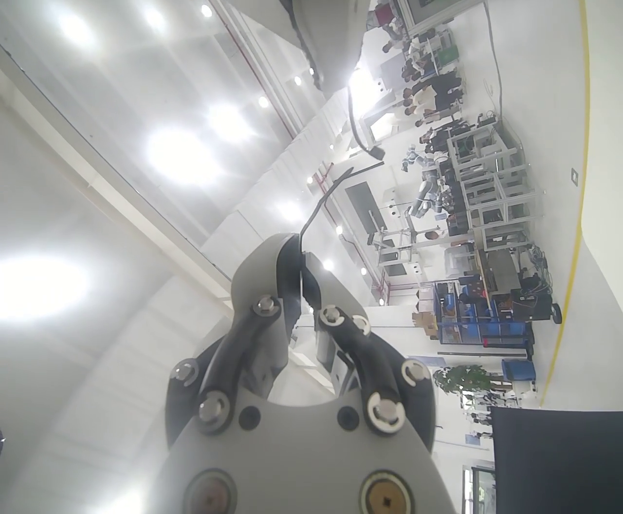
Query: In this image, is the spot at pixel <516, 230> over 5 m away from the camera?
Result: no
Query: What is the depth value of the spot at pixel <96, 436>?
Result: approximately 3.27 m
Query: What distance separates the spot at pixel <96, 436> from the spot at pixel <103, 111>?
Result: approximately 5.44 m
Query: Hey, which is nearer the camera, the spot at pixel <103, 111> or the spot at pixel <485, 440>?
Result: the spot at pixel <103, 111>
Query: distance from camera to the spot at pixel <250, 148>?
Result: approximately 6.11 m
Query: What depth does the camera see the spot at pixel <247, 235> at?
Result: approximately 5.81 m
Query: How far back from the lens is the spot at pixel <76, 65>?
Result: approximately 3.47 m
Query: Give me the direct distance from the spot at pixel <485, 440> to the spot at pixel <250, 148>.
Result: approximately 9.09 m
